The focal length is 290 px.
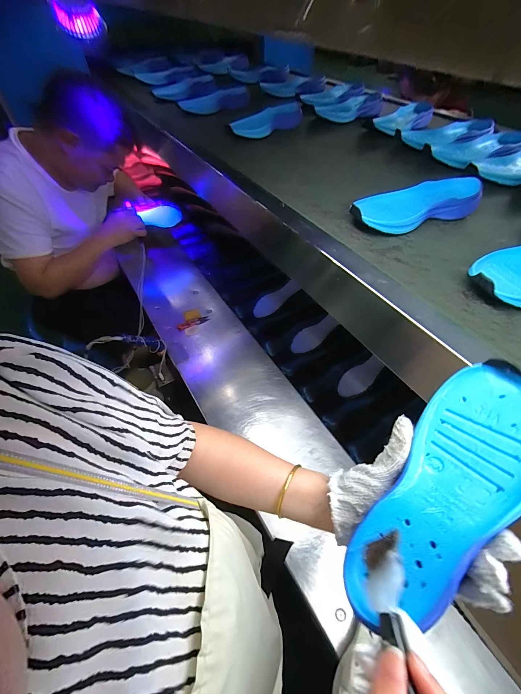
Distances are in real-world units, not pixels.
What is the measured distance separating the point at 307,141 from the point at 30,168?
0.82 meters

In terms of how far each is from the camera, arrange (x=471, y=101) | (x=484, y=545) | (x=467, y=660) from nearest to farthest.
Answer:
(x=484, y=545) → (x=467, y=660) → (x=471, y=101)

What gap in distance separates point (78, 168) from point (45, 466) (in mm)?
1008

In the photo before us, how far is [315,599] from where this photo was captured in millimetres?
515

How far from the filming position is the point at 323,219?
1.630 ft

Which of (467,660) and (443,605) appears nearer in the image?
(443,605)

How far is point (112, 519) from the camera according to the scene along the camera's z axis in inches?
6.78

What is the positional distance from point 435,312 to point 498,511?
0.22 meters

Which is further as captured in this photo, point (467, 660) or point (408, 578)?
point (467, 660)

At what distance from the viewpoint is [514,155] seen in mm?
623

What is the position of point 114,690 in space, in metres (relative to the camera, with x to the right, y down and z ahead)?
(-0.075, 0.176, 0.148)

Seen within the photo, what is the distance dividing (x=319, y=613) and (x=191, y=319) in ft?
2.53

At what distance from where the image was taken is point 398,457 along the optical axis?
0.881 ft

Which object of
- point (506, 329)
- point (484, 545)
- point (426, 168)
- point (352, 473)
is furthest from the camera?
point (426, 168)

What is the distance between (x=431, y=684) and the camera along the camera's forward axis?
6.88 inches

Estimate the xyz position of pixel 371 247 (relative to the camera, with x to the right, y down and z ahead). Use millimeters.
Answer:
(173, -155, 451)

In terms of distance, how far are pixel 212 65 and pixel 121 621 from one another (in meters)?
1.87

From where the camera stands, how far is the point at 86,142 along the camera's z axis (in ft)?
2.55

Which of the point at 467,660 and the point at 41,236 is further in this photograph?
the point at 41,236

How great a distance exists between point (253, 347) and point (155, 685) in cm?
74.7

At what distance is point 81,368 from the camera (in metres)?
0.22

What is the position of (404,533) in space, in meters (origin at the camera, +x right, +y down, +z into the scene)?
(0.125, 0.161, 0.249)

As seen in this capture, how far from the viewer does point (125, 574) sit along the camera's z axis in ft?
0.56
